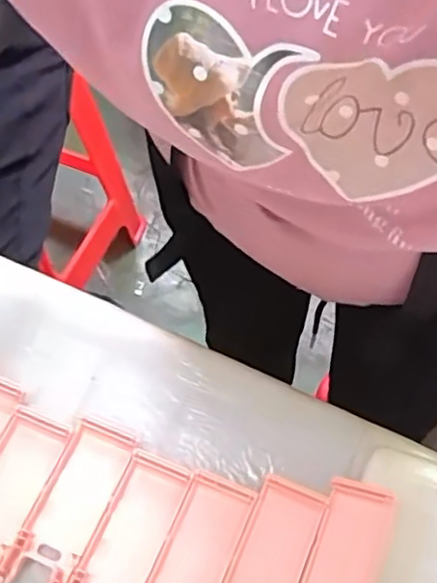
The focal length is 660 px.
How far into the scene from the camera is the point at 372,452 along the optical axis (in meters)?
0.395

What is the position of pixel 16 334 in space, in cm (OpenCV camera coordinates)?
(-13.1, 2.9, 43.4)

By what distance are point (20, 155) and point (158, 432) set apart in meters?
0.450

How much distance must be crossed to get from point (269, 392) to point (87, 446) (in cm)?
11.6

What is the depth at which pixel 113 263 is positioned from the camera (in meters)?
1.336

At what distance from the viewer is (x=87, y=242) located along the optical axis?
3.909 ft

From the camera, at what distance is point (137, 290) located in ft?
4.315

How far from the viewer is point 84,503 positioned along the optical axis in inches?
14.96

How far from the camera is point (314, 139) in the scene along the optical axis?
0.882ft

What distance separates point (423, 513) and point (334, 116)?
0.235 m

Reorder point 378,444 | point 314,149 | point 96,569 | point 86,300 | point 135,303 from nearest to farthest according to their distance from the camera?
point 314,149
point 96,569
point 378,444
point 86,300
point 135,303

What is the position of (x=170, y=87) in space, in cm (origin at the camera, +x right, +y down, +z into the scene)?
(-1.8, -7.8, 26.1)

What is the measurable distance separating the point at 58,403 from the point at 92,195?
3.554 ft

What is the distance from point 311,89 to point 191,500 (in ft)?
0.796

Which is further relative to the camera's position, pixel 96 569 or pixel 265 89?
pixel 96 569

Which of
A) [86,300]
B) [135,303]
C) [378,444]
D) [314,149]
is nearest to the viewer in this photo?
[314,149]

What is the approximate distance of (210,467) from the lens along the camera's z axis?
1.267ft

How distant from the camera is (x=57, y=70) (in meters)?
0.817

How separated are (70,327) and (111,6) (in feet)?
0.770

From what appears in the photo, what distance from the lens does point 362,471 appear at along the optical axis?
38.5cm

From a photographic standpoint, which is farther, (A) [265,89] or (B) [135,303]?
(B) [135,303]

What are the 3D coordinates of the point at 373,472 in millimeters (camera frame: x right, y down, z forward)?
(94, 109, 385)

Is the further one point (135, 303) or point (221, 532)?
point (135, 303)
